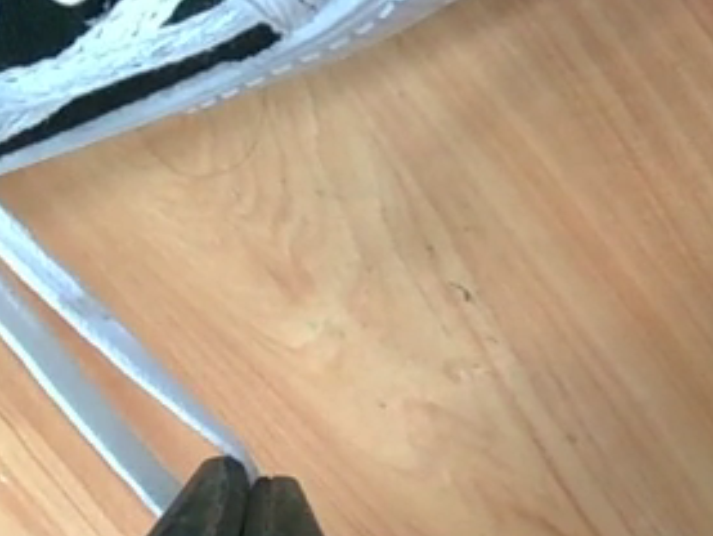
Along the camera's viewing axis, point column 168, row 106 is 16 centimetres out.
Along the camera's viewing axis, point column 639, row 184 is 18 centimetres out.
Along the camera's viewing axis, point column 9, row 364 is 23 centimetres out.
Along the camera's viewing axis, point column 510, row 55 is 18 centimetres out.
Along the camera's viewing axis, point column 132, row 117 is 16 centimetres out.
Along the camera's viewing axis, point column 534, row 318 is 19 centimetres out.
